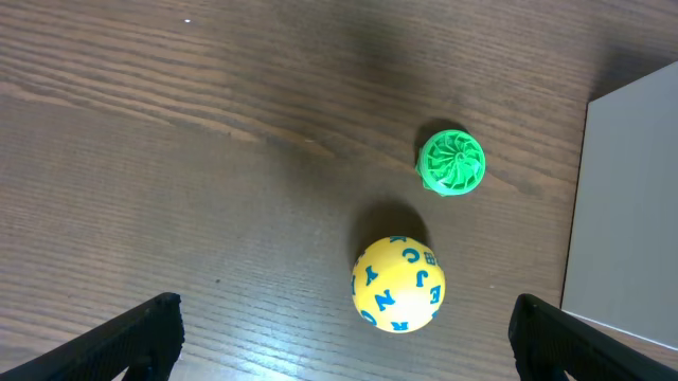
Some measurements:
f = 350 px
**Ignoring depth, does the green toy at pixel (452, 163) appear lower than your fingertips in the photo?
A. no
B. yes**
A

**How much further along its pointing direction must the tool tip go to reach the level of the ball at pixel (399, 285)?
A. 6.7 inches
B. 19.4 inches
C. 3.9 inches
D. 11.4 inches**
C

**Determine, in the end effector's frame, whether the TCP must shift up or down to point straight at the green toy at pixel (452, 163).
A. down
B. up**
A

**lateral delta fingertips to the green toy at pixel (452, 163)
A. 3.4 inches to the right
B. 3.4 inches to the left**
A

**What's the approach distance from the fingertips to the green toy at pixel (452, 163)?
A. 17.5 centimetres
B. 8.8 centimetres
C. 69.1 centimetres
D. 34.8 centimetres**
A

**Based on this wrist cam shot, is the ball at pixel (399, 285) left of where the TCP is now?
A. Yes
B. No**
B

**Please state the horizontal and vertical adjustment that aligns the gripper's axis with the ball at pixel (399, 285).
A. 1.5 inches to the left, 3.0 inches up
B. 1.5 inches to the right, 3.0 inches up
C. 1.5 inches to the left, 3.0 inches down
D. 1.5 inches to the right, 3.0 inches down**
D

